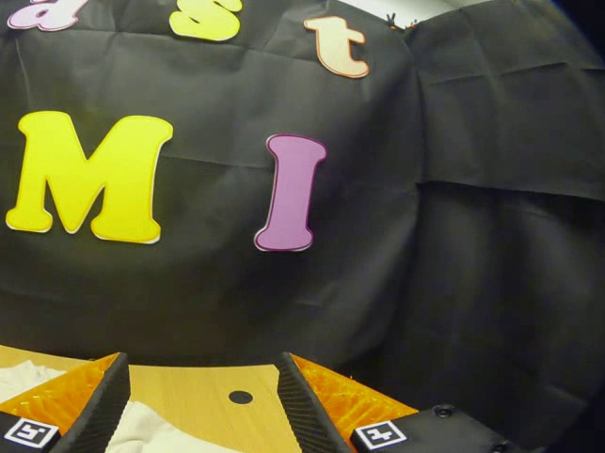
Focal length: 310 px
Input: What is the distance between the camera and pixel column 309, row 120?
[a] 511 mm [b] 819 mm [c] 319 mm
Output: b
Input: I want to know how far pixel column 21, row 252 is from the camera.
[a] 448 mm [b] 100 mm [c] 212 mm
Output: a
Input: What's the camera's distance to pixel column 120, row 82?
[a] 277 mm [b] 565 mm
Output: b
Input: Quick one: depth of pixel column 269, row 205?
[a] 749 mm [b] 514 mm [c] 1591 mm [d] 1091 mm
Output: a
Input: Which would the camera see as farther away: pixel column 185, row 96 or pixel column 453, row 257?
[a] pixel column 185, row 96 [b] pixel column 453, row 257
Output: b
